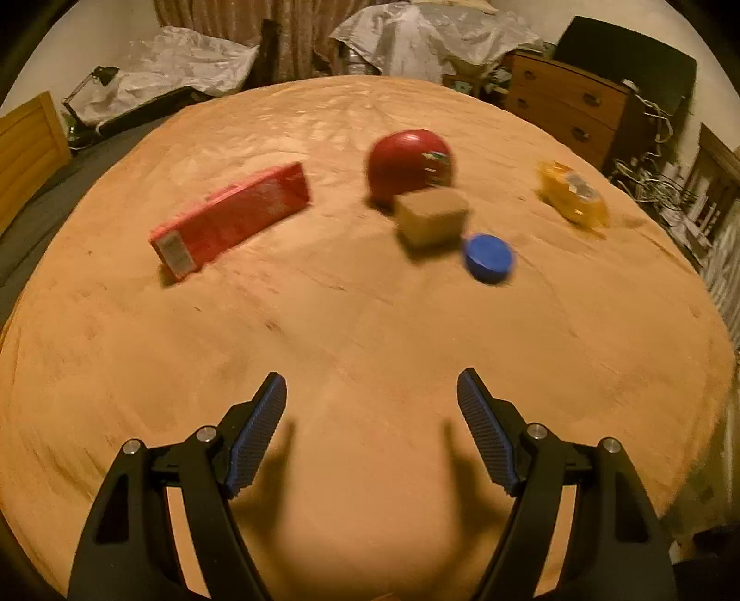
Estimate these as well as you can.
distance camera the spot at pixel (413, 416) 0.129 m
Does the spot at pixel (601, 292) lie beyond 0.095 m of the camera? yes
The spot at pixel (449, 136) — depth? 0.386 m
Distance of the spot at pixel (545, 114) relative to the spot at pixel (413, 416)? 1.567 m
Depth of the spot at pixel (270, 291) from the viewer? 0.171 m
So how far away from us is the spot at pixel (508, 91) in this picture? 1.163 m
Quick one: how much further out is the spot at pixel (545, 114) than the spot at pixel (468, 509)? 0.879 m
